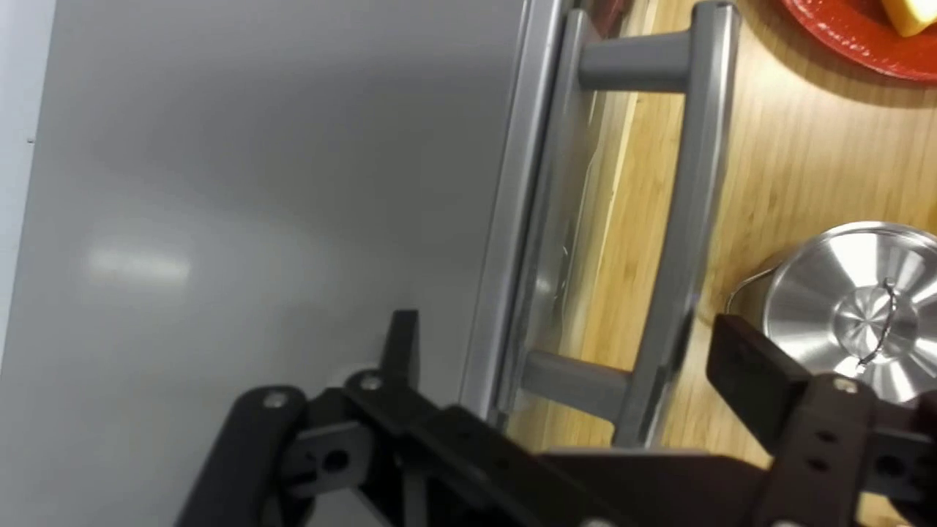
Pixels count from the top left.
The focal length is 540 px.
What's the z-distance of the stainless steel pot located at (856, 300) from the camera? about 318 mm
